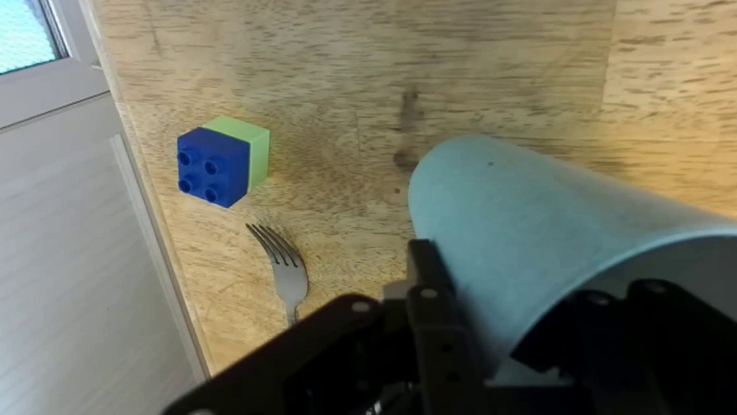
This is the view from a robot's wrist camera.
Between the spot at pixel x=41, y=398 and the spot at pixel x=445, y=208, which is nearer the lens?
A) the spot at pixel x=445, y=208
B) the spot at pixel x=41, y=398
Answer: A) the spot at pixel x=445, y=208
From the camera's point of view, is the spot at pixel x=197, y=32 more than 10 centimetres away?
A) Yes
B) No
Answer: A) Yes
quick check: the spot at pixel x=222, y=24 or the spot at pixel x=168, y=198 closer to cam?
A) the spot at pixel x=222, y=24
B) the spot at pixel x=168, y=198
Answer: A) the spot at pixel x=222, y=24
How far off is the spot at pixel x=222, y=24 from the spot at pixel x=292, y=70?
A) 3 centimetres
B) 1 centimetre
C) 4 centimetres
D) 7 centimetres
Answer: C) 4 centimetres
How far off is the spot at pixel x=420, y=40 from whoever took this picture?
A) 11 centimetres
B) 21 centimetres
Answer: B) 21 centimetres
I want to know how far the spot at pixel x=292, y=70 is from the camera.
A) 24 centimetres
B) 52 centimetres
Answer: A) 24 centimetres
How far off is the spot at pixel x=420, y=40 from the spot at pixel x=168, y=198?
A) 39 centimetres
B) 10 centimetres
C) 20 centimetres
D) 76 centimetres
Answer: C) 20 centimetres
